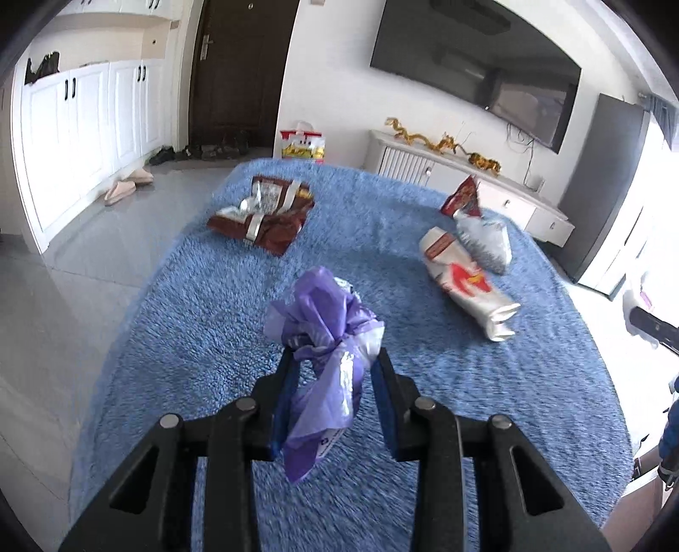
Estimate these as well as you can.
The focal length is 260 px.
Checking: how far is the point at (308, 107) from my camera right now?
From the look of it, the point at (308, 107) is 1.321 meters from the camera.

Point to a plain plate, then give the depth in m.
I can't find the plain plate in this picture.

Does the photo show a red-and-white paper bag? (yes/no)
yes

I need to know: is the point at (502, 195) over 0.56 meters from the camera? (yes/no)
yes

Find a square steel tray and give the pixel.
I can't see the square steel tray here.

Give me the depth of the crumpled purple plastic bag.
The crumpled purple plastic bag sits 0.103 meters from the camera.

